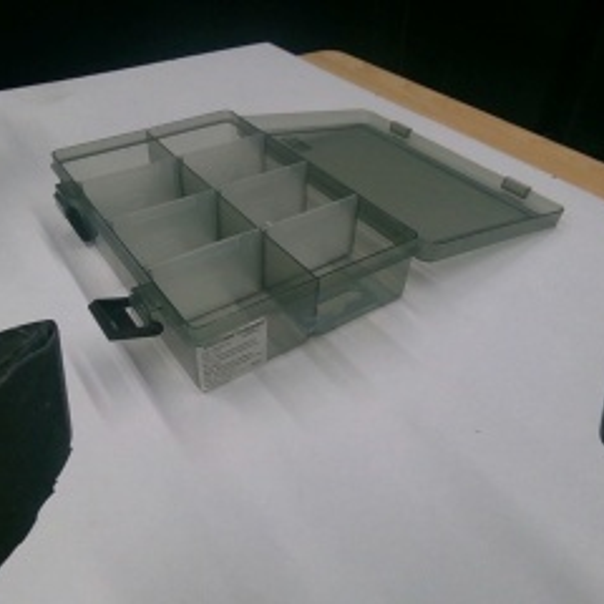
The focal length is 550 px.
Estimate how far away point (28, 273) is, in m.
0.312
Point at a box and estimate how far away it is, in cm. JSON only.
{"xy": [283, 242], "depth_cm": 28.9}
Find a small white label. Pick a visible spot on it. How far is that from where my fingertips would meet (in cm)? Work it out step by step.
Where the fingertips would meet: at (326, 343), depth ≈ 11.2 cm
Small white label: at (235, 356), depth ≈ 24.4 cm
Forward = object depth − fingertip depth = 24.4 − 11.2 = 13.2 cm
Right of the fingertips ≈ -3.0 cm
Down from the fingertips ≈ 1.5 cm
Distance = √(forward² + right² + down²) = √(13.2² + (-3.0)² + 1.5²) = 13.6 cm
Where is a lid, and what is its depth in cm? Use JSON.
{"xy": [466, 207], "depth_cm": 36.4}
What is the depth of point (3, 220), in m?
0.353
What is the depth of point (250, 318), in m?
0.233
